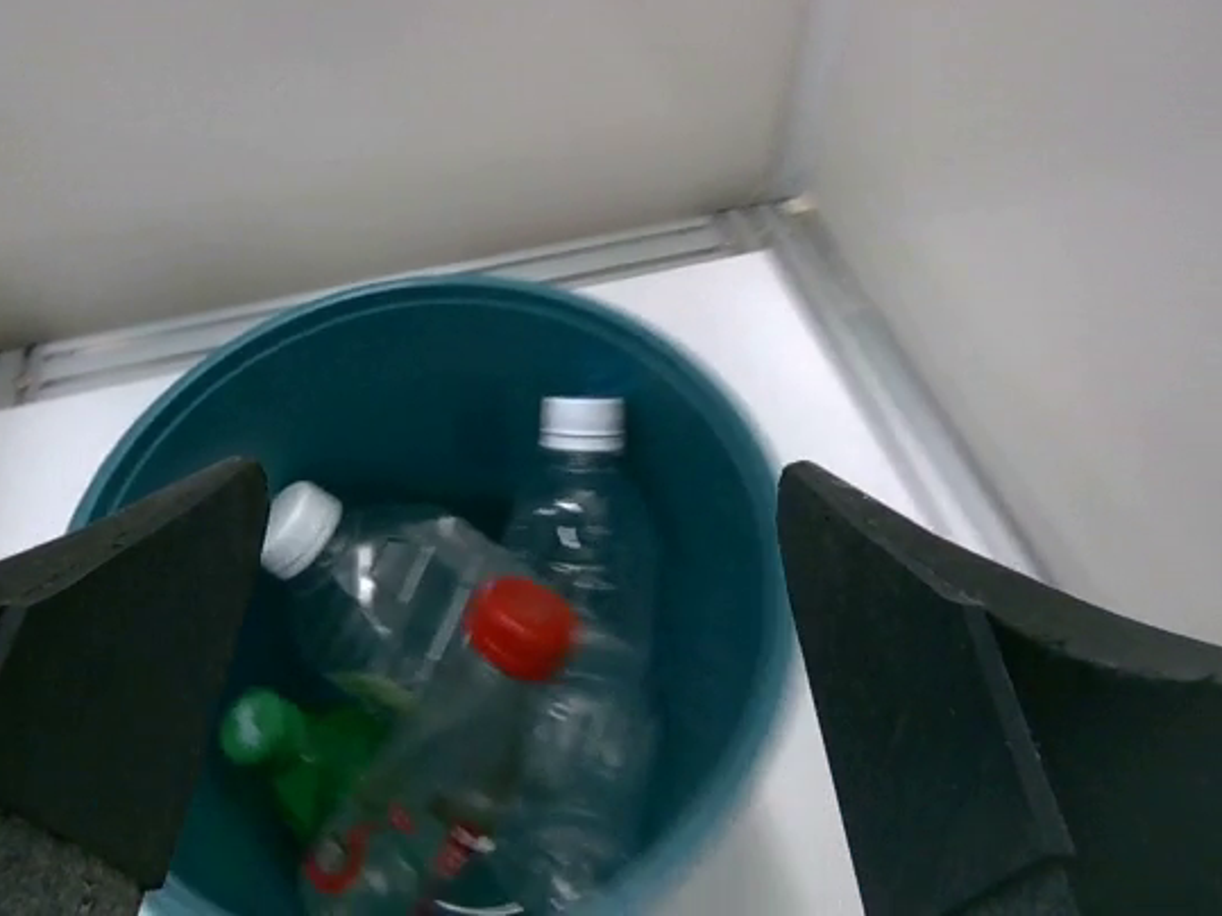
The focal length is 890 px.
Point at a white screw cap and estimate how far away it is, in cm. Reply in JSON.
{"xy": [302, 520], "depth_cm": 38.5}
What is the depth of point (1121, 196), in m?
0.46
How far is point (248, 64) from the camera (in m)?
0.61
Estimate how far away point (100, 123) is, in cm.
61.7
